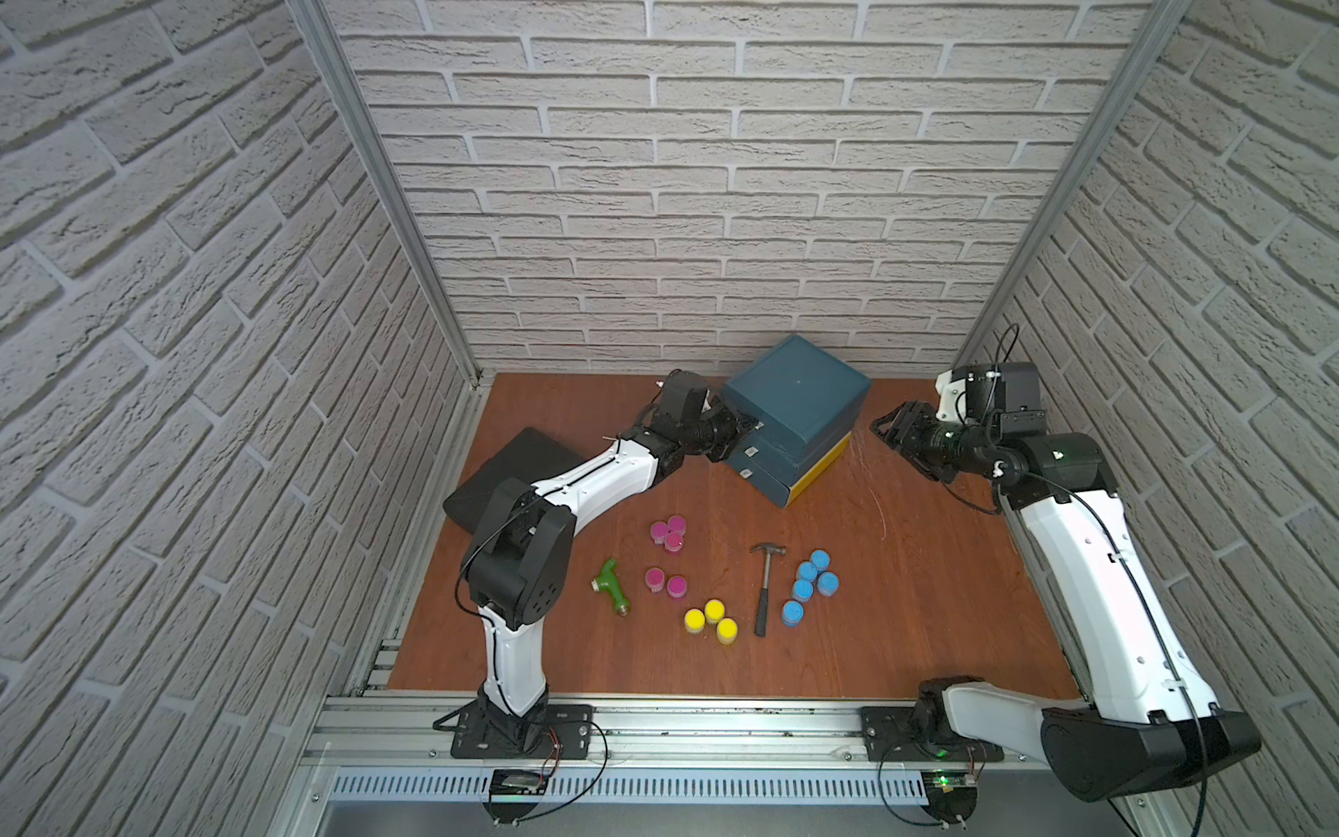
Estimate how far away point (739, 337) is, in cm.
118.9
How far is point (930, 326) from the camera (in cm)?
115.9
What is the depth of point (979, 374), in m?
0.539
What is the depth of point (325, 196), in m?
0.757
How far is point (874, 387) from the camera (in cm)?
92.6
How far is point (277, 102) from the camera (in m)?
0.668
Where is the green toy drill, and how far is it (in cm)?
(607, 582), 88.8 cm
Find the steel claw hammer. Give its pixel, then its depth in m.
(768, 549), 0.934 m
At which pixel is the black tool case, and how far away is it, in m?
(501, 464), 1.013 m
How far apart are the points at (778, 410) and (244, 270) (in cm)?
75.7
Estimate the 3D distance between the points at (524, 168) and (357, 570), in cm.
74.7
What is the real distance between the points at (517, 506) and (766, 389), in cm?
53.1
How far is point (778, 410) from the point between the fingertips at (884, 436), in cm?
19.3
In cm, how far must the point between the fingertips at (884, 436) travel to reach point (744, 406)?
24.2
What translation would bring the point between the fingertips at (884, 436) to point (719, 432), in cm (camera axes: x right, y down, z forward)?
-23.6, -0.5, 6.0
